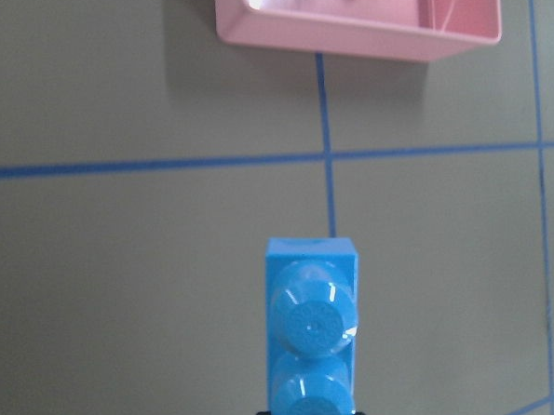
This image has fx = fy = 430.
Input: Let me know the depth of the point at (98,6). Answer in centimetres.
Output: 42.1 cm
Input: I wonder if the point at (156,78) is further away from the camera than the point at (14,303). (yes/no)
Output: Yes
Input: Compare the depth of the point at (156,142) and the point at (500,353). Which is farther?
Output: The point at (500,353)
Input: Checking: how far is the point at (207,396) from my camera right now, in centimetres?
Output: 45.1 cm
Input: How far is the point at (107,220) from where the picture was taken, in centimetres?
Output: 41.6 cm
